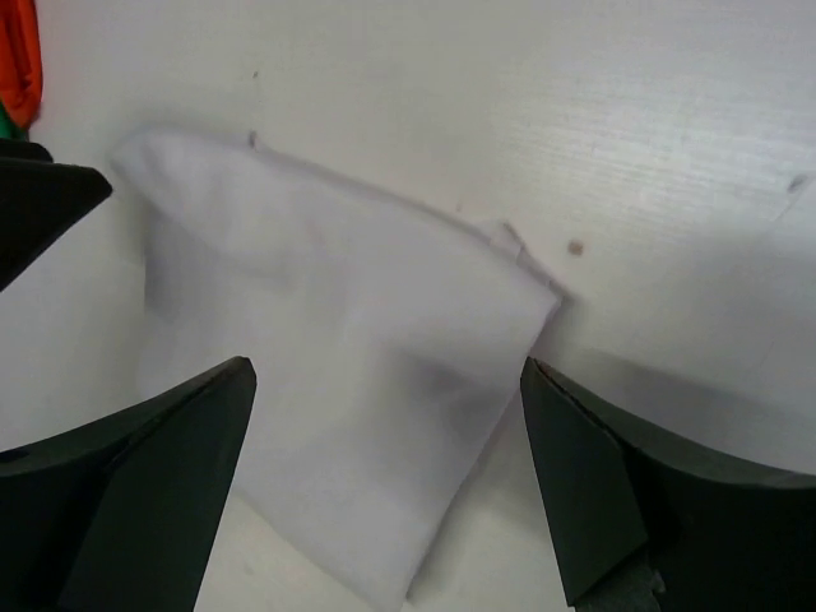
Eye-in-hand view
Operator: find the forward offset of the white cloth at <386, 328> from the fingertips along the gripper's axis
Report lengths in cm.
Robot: That'd be 7.3 centimeters.
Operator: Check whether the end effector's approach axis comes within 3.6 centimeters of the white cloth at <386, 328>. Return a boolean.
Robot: false
